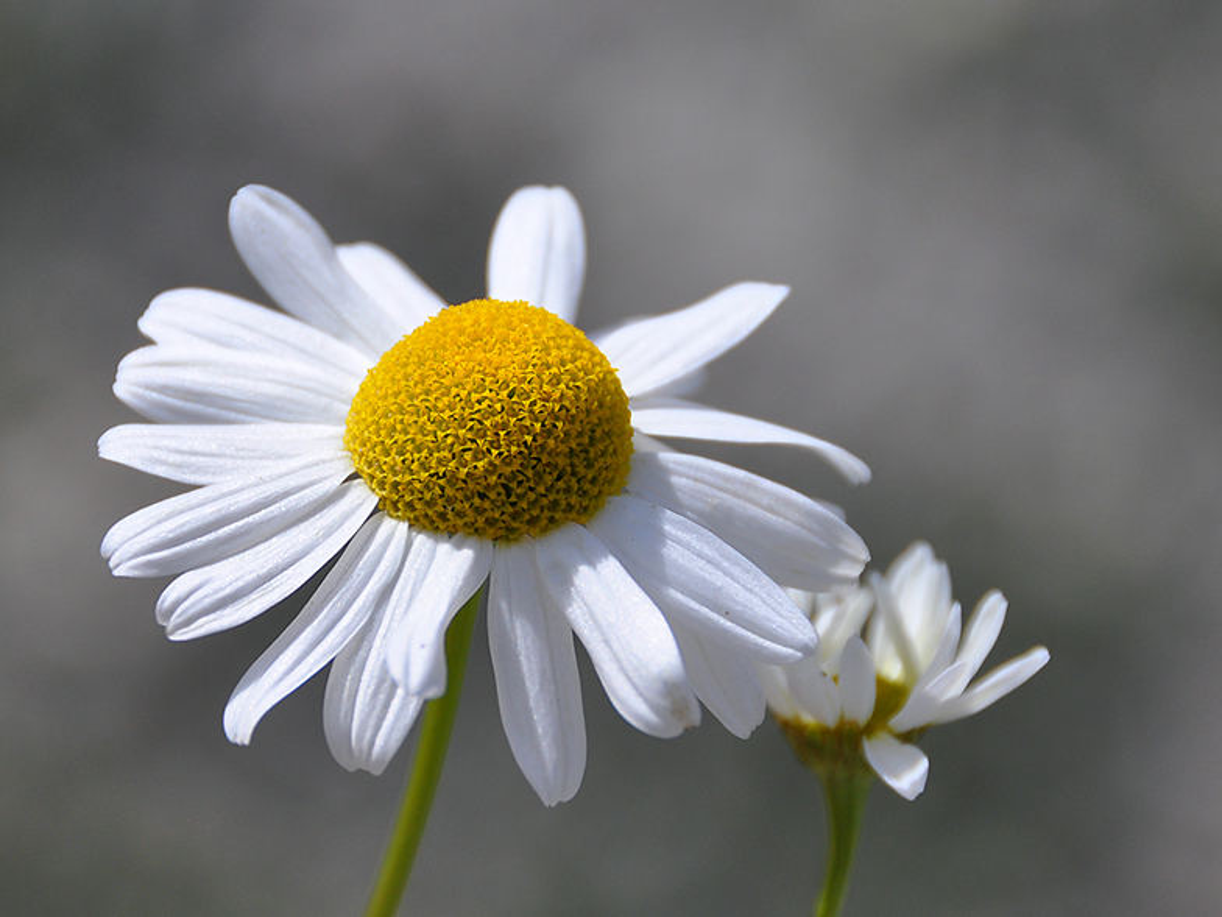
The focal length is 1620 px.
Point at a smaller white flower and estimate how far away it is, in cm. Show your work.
Pixel: (892, 669)
Endpoints: (789, 735), (1004, 598)
Span in the image = √((1004 - 789)² + (735 - 598)²) = 255 px
Real span ≈ 1.1 cm
Distance = focal length · real span / span in the image = 1620 · 1.1 / 255 = 7.0 cm
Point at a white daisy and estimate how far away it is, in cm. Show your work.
Pixel: (466, 492)
Endpoints: (117, 392), (853, 579)
Span in the image = √((853 - 117)² + (579 - 392)²) = 759 px
Real span ≈ 3.1 cm
Distance = focal length · real span / span in the image = 1620 · 3.1 / 759 = 6.6 cm
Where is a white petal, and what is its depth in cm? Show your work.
Pixel: (535, 676)
Endpoints: (507, 545), (560, 800)
Span in the image = √((560 - 507)² + (800 - 545)²) = 260 px
Real span ≈ 1.0 cm
Distance = focal length · real span / span in the image = 1620 · 1.0 / 260 = 6.2 cm
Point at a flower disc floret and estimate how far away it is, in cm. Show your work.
Pixel: (491, 424)
Endpoints: (348, 424), (628, 421)
Span in the image = √((628 - 348)² + (424 - 421)²) = 280 px
Real span ≈ 1.1 cm
Distance = focal length · real span / span in the image = 1620 · 1.1 / 280 = 6.4 cm
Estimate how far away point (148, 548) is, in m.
0.063
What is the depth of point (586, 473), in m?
0.067
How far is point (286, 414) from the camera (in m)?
0.070
